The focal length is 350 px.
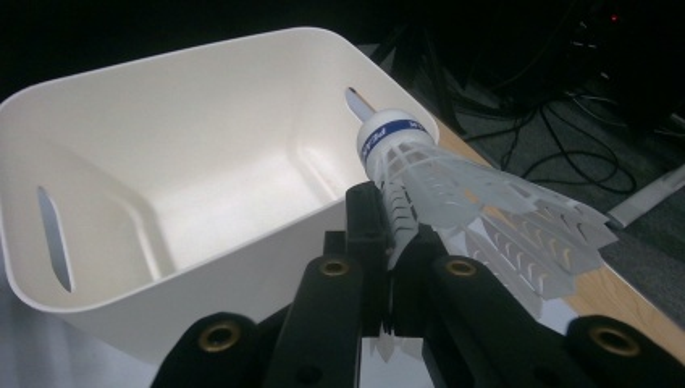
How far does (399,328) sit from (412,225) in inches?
0.98

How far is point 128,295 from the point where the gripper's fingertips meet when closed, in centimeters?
12.1

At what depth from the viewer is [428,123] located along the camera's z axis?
0.257 meters

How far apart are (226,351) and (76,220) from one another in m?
0.273

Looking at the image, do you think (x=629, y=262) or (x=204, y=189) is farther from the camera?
(x=629, y=262)

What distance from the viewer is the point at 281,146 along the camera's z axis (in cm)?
40.6

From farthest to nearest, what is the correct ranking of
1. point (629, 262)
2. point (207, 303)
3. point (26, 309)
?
point (629, 262), point (26, 309), point (207, 303)

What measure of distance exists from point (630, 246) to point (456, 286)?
1.475 m

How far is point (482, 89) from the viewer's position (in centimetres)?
159.0

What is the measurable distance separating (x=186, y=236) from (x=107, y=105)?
0.440 feet

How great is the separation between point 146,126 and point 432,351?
12.17 inches

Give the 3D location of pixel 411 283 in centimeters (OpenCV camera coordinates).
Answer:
(1.5, 2.0, 7.7)

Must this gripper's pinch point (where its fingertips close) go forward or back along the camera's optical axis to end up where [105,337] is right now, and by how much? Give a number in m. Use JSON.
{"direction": "forward", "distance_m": 0.071}

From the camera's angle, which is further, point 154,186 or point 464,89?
point 464,89

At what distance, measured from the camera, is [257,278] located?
0.221 meters

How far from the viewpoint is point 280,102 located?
36.5 cm

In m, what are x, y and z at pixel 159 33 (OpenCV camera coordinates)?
(-0.546, -0.479, 1.042)

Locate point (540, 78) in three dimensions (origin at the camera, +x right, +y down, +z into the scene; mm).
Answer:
(769, -445, 1352)

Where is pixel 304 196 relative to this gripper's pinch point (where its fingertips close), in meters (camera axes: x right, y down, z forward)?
(-0.049, -0.003, 0.270)

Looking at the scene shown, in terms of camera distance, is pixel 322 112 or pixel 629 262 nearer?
pixel 322 112

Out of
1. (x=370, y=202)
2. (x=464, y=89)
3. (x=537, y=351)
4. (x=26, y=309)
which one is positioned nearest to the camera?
(x=537, y=351)

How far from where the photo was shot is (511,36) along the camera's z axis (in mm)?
1242

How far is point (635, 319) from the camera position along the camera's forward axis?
1.169ft

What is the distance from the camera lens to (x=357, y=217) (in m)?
0.089

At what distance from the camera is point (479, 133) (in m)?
1.469

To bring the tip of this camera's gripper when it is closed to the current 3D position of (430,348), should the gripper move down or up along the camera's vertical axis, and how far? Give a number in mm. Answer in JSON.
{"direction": "down", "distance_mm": 25}

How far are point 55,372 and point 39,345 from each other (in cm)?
2.8
